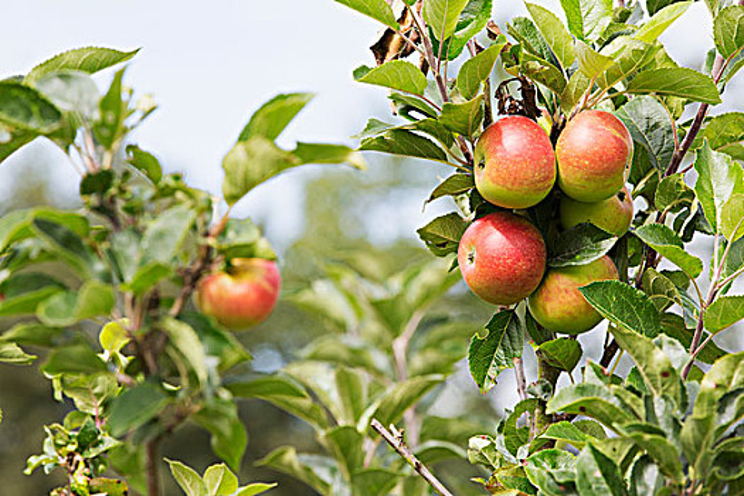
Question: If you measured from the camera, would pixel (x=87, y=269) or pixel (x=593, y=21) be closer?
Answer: pixel (x=87, y=269)

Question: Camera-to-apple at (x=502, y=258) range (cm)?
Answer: 84.4 cm

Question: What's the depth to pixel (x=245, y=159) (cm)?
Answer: 79.8 cm

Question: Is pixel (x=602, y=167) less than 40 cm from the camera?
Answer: nope

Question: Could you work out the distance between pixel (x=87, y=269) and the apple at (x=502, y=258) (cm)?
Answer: 30.0 cm

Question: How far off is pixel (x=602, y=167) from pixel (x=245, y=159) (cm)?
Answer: 25.6 cm

